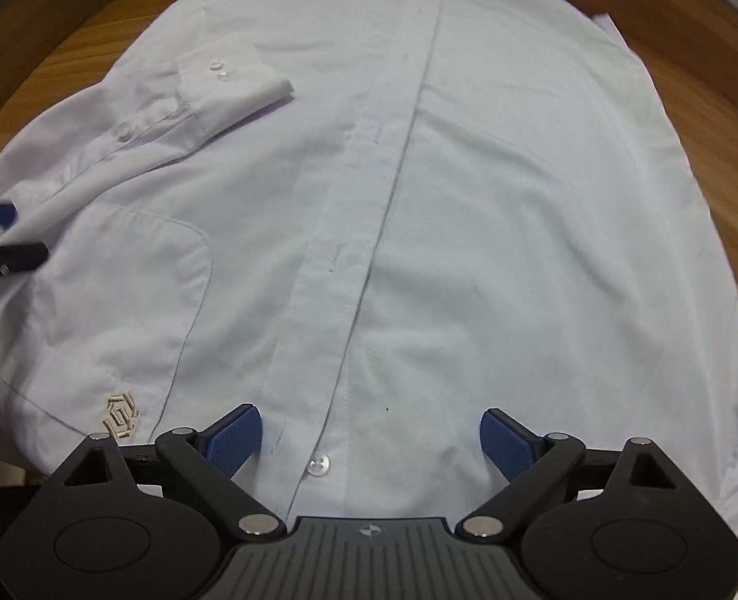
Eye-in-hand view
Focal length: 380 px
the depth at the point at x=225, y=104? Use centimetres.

20.1 centimetres.

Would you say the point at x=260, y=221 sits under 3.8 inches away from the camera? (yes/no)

No.

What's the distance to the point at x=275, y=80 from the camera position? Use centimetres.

21.1 centimetres.

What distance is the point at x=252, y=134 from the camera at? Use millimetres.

203 millimetres.

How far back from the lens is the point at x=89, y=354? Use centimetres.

15.1 centimetres.

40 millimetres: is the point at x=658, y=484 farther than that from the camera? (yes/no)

Yes.

